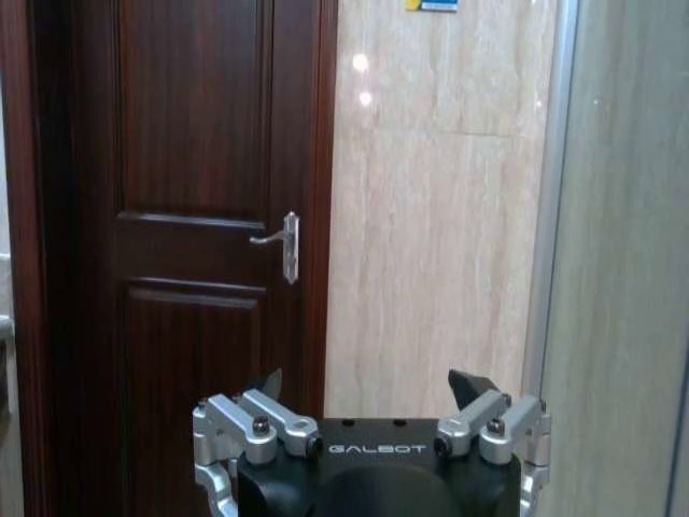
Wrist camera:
What distance separates the point at (656, 421) from the camera? No need to be exact. Write numbers in words.
=> Fifty-two centimetres
What distance separates the point at (332, 385) from the camera? No need to be exact. Write numbers in words.
=> Ninety centimetres
What distance separates the door handle at pixel (289, 247) from the camera? No need to be exact. Write numbers in words.
=> Ninety-six centimetres
What distance separates the point at (392, 350) from the camera? No need to be exact. Write numbers in words.
=> Eighty-eight centimetres
What distance separates the point at (294, 53) from the camera? No need to be exact. Write numbers in words.
=> Ninety-two centimetres
What distance separates the point at (457, 67) from the camera? No need to be exact. Write numbers in words.
=> Eighty-two centimetres
